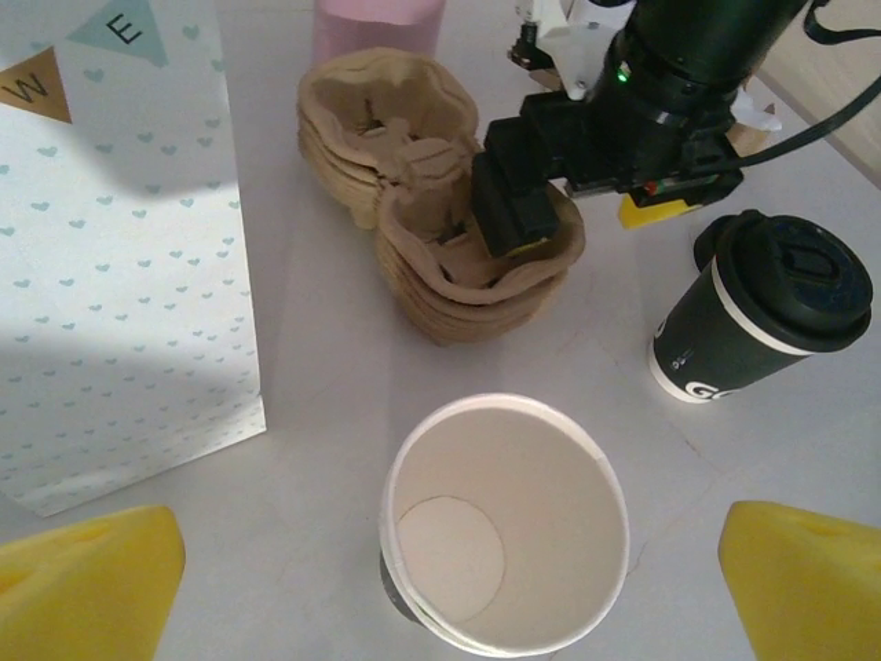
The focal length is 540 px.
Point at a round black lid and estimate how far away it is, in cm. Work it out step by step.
Location: (796, 269)
Opposite edges: (753, 211), (852, 341)
Size in the image = √((852 - 753)² + (341 - 211)²) = 163 px
True size ≈ 9.0 cm
Depth = focal length × true size / size in the image = 540 × 9.0 / 163 = 29.8 cm
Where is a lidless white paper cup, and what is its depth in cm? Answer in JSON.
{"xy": [505, 540], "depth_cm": 27.8}
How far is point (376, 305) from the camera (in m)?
0.37
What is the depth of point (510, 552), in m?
0.27
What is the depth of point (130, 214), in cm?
14.1
